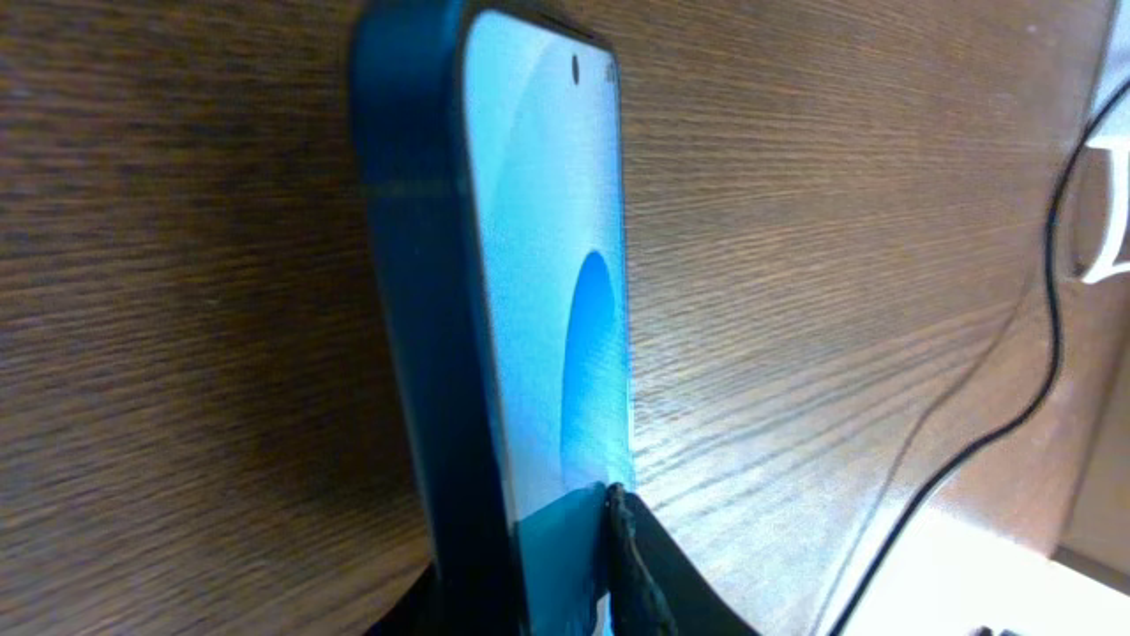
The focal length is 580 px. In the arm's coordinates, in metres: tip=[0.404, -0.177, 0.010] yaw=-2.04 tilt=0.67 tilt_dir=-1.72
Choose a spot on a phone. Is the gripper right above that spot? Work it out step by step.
Phone: at (484, 82)
Spot straight below the gripper: (560, 522)
Gap right in the picture ≈ -0.020 m
Gap up in the picture ≈ 0.065 m
Picture right, in the arm's axes = (cos(yaw), sin(yaw)) = (cos(-2.04), sin(-2.04)) = (-0.452, -0.892)
Picture up, in the arm's axes = (-sin(yaw), cos(yaw)) = (0.892, -0.452)
Move = gap right * picture right + gap up * picture up = -0.020 * (-0.452, -0.892) + 0.065 * (0.892, -0.452) = (0.067, -0.012) m
Target = tip + move = (0.404, -0.177) + (0.067, -0.012) = (0.471, -0.189) m
Length of the move = sqrt(0.067^2 + (-0.012)^2) = 0.068 m
Lined up (within 0.02 m)? 0.068 >= 0.02, so no
